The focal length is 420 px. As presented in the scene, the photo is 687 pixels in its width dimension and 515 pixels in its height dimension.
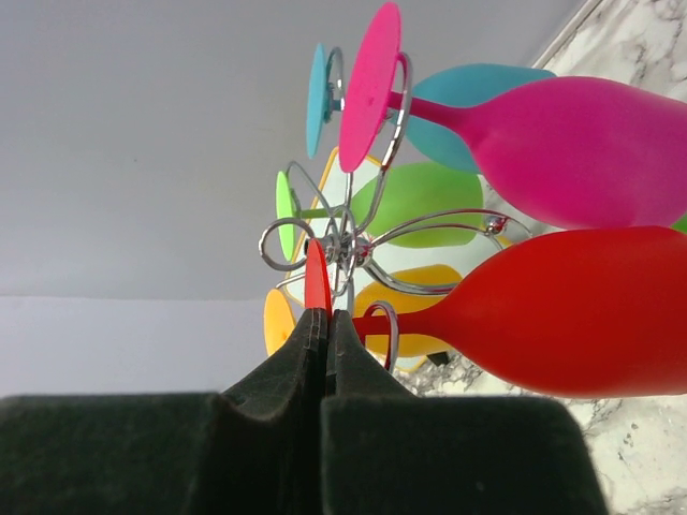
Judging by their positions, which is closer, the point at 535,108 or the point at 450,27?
the point at 535,108

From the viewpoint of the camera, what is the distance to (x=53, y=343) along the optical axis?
950 mm

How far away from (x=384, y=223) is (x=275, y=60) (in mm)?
270

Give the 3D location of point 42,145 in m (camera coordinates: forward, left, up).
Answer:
(0.551, 0.404, 0.153)

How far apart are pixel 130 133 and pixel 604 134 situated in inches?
21.73

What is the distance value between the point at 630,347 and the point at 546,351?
2.9 cm

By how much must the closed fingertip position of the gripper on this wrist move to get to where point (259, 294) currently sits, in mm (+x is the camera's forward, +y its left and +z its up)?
(989, 231, -72)

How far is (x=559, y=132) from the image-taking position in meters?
0.219

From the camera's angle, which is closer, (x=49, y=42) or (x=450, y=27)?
(x=49, y=42)

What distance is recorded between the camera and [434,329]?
15.9 cm

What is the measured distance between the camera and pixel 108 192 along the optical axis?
2.167 ft

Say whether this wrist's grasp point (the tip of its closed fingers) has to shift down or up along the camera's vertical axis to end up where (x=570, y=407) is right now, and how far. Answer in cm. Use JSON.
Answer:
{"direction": "down", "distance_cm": 14.5}

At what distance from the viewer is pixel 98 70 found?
1.538 ft

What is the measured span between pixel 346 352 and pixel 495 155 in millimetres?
172

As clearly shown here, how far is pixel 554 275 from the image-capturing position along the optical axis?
15.4cm

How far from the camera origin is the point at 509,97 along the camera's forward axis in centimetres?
22.9

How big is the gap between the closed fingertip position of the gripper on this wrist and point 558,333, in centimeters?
8.2

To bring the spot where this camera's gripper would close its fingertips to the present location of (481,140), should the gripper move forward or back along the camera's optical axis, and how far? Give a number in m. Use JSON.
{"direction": "forward", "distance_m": 0.078}

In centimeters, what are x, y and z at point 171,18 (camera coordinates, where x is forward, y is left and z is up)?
(43.2, 18.2, 25.2)

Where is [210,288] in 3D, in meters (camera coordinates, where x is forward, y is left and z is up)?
(1.049, 0.339, -0.069)

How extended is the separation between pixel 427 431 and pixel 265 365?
65 millimetres

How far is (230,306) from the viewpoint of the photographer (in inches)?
44.85

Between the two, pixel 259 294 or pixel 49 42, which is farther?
pixel 259 294

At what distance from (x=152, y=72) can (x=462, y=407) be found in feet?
1.826

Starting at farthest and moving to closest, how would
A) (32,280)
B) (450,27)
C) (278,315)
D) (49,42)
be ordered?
(32,280)
(450,27)
(49,42)
(278,315)

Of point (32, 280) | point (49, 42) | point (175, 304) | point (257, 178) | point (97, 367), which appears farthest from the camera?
point (175, 304)

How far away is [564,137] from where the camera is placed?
21.9 cm
